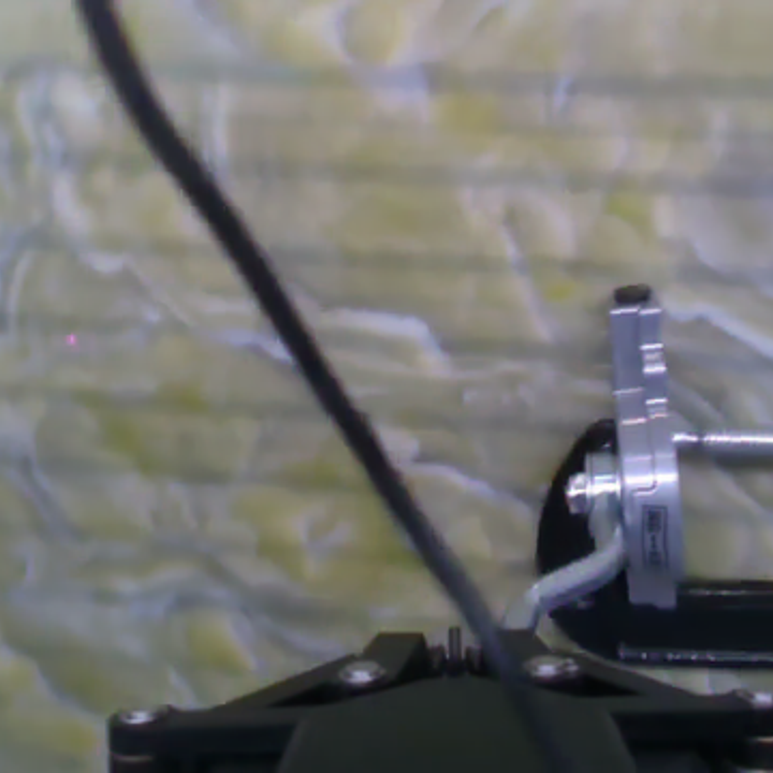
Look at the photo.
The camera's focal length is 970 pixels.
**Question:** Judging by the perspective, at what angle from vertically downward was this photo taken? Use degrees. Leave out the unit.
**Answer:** 27

